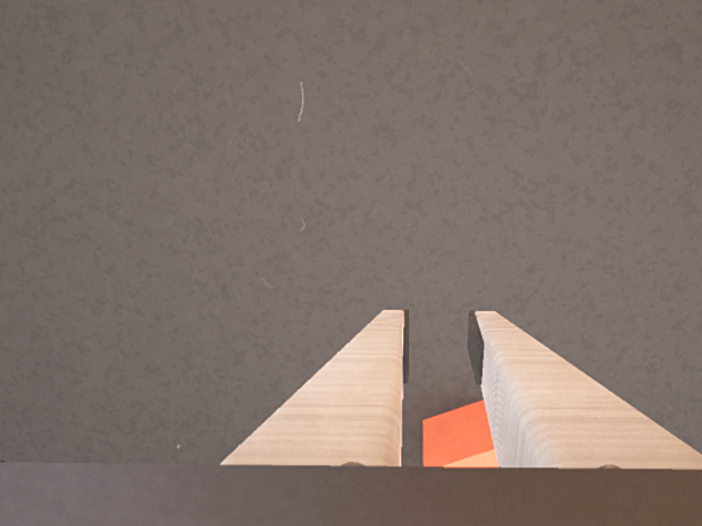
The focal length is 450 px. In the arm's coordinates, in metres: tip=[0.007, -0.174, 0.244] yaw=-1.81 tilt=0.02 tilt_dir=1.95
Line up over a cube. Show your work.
Cube: at (460, 439)
Going straight down, the gripper lands at: (428, 210)
Offset right in the image ≈ 0.025 m
Offset up in the image ≈ -0.157 m
Image right, in the arm's axes = (cos(yaw), sin(yaw)) = (cos(-1.81), sin(-1.81)) = (-0.237, -0.972)
Image up, in the arm's axes = (-sin(yaw), cos(yaw)) = (0.972, -0.237)
Move = offset right * image right + offset up * image up = 0.025 * (-0.237, -0.972) + (-0.157) * (0.972, -0.237) = (-0.159, 0.013) m
Goal = tip + move = (0.007, -0.174) + (-0.159, 0.013) = (-0.152, -0.161) m
Distance to move = sqrt((-0.159)^2 + 0.013^2) = 0.160 m
Lined up to begin with (within 0.02 m)? 0.160 >= 0.02, so no
